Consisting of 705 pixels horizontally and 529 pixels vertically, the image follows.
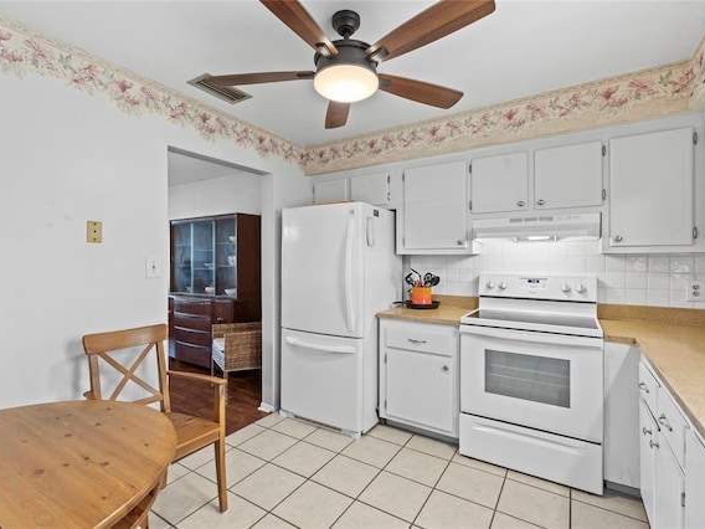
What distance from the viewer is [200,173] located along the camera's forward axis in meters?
4.70

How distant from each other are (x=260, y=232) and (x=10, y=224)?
2.86m

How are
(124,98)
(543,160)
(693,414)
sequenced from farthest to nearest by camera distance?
(543,160), (124,98), (693,414)

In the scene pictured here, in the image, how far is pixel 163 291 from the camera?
2.43 metres

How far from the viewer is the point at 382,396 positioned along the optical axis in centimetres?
293

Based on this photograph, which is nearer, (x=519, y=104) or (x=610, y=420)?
(x=610, y=420)

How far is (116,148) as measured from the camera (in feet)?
7.18

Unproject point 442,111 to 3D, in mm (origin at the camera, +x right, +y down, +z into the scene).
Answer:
(618, -1056, 2806)

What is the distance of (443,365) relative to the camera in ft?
8.72

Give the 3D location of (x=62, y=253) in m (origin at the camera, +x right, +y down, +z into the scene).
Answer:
(-1.44, -0.05, 1.97)

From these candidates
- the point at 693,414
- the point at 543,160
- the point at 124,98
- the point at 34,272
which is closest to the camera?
the point at 693,414

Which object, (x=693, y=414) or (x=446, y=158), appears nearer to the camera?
(x=693, y=414)

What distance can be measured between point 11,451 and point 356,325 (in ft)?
6.27

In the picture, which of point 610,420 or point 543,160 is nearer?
point 610,420

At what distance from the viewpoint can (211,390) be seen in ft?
12.4

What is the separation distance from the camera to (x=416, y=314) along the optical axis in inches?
111

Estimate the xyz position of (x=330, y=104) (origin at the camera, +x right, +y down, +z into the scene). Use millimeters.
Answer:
(-114, -825, 2094)

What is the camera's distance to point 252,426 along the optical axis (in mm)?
2982

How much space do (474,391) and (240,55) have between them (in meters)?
2.33

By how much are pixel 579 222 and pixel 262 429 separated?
8.26 feet

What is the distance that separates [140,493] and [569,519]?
1.98 meters

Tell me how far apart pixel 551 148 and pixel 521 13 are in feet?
3.38

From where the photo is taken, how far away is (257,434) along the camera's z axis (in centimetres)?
286
